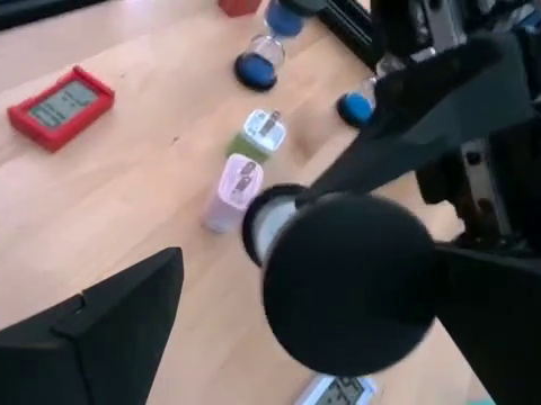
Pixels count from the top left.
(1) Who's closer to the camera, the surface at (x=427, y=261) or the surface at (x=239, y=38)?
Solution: the surface at (x=427, y=261)
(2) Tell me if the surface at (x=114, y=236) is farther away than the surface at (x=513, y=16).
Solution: yes
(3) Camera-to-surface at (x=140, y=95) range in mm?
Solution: about 302 mm
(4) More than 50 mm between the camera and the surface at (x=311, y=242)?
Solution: yes
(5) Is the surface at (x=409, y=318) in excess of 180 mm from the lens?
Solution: no
